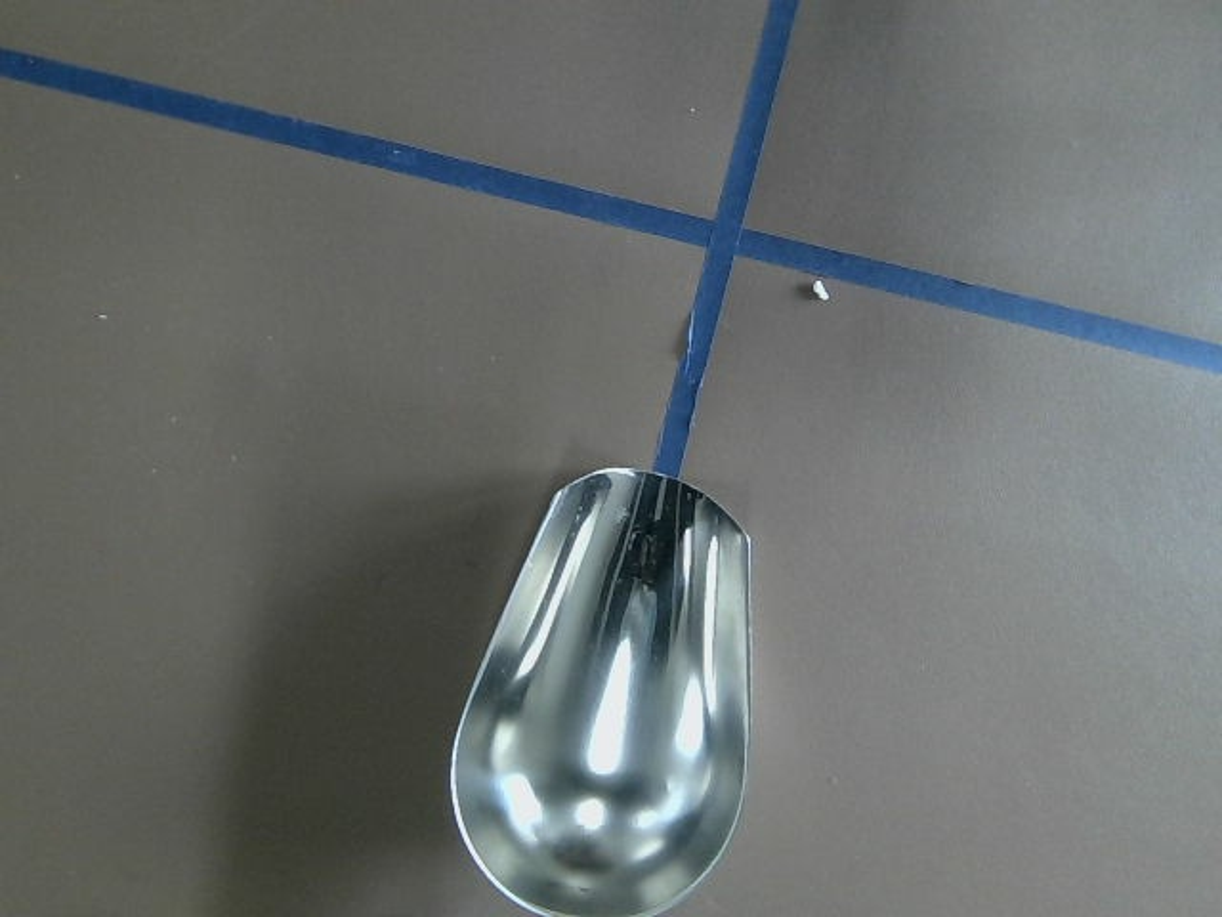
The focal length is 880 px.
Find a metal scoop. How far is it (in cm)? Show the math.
Pixel: (600, 765)
Endpoints: (472, 693), (747, 693)
Size in the image = 747 − 472 = 275 px
Real size ≈ 9.7 cm
Distance from the camera = focal length × real size ÷ size in the image = 880 × 9.7 ÷ 275 = 31.0 cm
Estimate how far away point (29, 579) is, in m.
0.328
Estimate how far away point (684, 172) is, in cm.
32.3
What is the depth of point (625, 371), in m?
0.326
